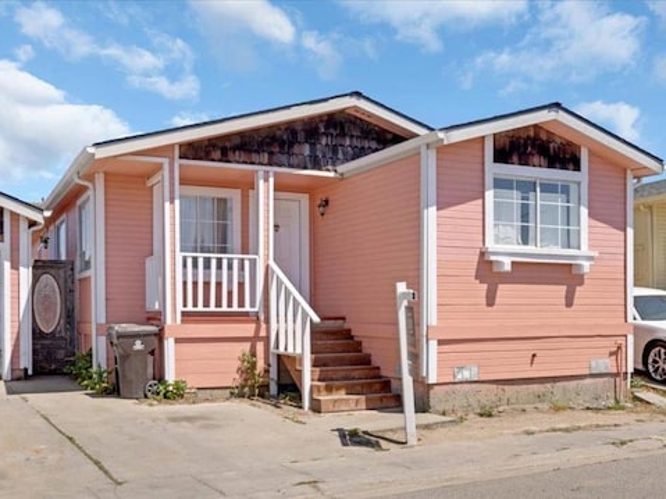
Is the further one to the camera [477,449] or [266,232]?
[266,232]

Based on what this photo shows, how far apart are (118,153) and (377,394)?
4968 mm

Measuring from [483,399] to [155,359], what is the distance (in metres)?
4.70

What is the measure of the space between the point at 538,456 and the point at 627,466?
33.3 inches

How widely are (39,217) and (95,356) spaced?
2585 mm

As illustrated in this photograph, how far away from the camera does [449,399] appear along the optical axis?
10.8 metres

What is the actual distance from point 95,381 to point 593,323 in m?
7.53

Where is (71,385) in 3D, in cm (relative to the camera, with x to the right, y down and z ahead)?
(-414, 216, 1263)

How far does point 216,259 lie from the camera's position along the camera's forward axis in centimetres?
1214

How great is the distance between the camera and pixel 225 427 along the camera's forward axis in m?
9.50

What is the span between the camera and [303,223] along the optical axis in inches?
548

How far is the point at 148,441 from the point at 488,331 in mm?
4913

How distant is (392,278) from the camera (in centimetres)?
1134

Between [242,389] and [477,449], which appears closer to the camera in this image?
[477,449]

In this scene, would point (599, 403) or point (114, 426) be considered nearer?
point (114, 426)

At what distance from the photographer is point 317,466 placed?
298 inches

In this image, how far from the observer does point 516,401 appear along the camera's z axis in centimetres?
1125

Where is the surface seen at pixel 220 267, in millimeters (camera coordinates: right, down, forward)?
(-1812, 291, 12821)

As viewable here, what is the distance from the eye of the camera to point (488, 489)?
6783mm

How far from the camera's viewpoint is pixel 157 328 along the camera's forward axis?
1155cm

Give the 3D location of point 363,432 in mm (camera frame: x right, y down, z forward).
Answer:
(351, 2105, 9131)
